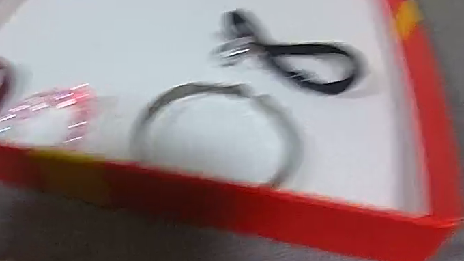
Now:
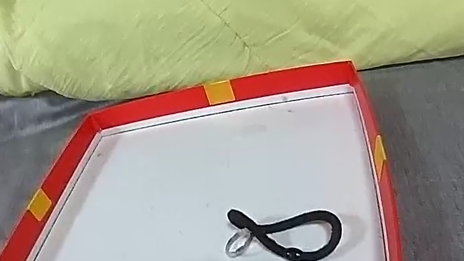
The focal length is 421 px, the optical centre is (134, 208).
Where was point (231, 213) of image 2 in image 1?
[227, 16]
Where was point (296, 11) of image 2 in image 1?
out of view
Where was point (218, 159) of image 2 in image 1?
out of view
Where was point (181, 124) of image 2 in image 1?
out of view
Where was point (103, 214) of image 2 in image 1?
[57, 3]
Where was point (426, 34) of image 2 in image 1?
out of view
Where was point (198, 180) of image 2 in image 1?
out of view
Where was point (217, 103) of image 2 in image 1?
out of view
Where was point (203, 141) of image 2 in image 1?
out of view
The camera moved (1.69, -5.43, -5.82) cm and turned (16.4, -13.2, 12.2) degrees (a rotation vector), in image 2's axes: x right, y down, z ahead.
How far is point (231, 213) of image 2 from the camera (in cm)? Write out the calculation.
In image 1: (227, 16)
Lens distortion: too large to triangulate
Estimated depth ≈ 24.2 cm
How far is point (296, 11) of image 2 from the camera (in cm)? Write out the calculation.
In image 1: out of view, so can't triangulate
Estimated depth ≈ 34.8 cm
